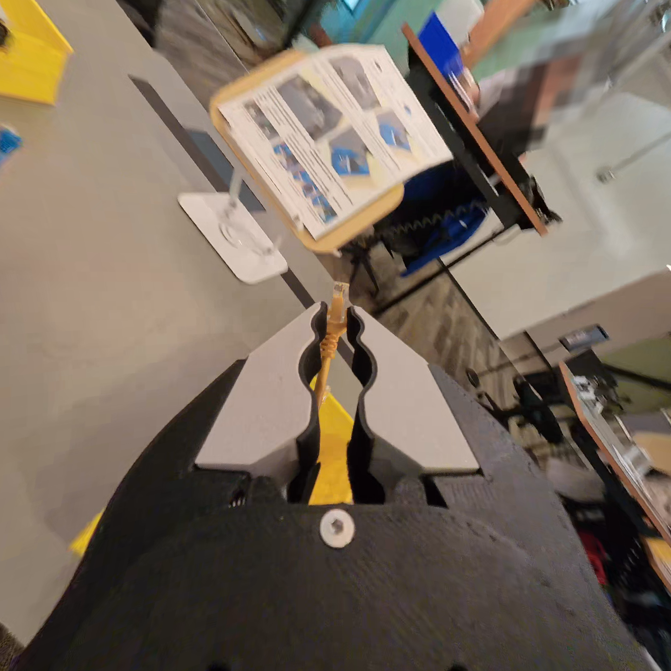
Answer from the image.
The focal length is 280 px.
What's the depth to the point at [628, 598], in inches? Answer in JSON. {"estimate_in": 96.6}
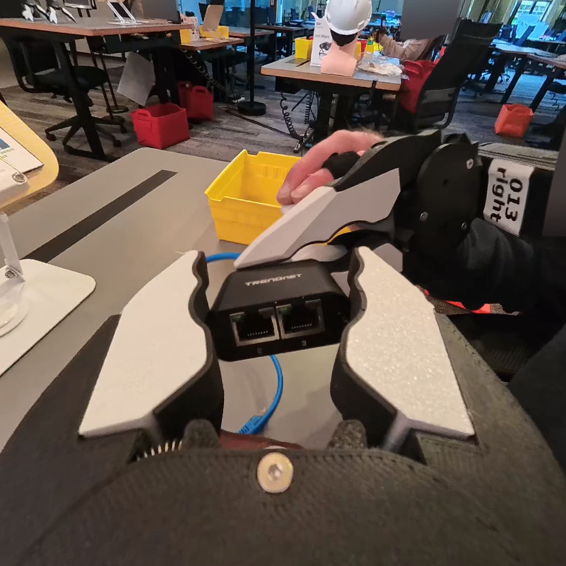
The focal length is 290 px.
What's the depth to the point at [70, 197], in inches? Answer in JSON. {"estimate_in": 24.8}
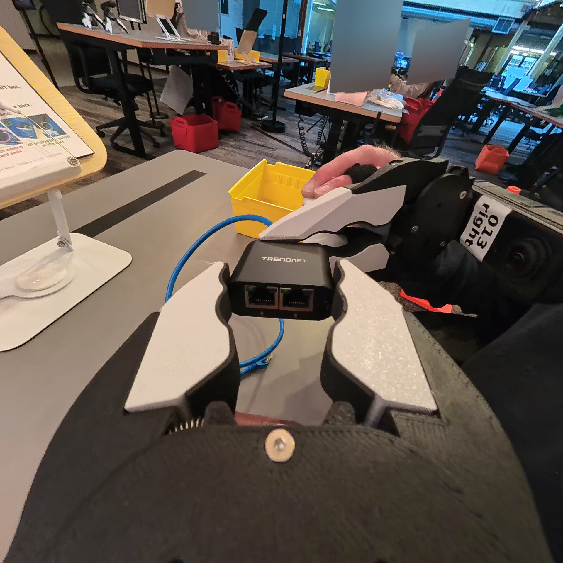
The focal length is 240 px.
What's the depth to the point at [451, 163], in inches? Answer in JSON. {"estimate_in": 142.7}
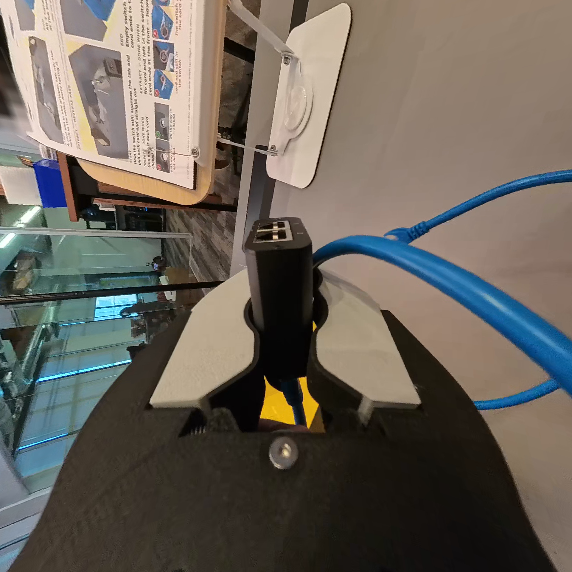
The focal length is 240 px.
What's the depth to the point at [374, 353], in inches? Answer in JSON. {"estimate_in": 2.9}
